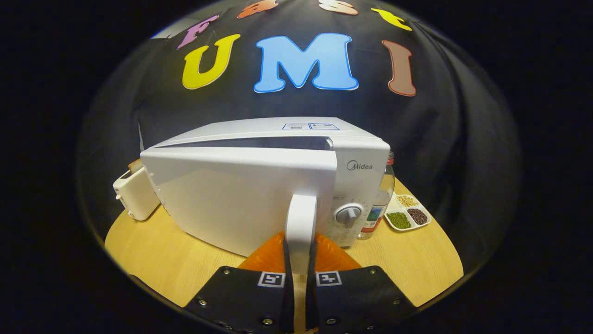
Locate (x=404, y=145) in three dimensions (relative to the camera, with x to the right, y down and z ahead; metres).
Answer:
(0.408, -0.123, 0.491)

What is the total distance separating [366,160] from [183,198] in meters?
0.230

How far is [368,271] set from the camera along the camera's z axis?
0.206 feet

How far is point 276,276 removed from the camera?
0.065m

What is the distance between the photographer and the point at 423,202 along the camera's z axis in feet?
1.811

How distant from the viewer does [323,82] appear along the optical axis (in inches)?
16.25

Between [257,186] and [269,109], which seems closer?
[257,186]

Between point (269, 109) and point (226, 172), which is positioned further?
point (269, 109)

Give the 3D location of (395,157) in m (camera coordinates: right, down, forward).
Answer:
(0.379, -0.073, 0.519)

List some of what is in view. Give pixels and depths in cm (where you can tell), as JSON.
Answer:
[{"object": "orange mat", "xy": [333, 255], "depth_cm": 9.1}, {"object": "white boxy appliance", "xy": [134, 195]}, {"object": "round control knob", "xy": [348, 214], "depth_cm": 18.8}, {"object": "glass jar", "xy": [382, 204]}, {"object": "wooden table", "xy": [153, 250]}, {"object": "white microwave", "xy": [356, 153], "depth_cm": 14.8}]

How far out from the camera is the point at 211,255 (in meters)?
0.226

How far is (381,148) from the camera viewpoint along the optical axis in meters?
0.144

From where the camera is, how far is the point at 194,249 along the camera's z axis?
229 mm

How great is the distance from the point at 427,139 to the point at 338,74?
44.6cm

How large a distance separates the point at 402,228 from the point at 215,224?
383 millimetres

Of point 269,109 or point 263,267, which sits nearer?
point 263,267

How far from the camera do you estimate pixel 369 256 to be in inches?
9.40

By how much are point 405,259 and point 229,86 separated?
0.794 m
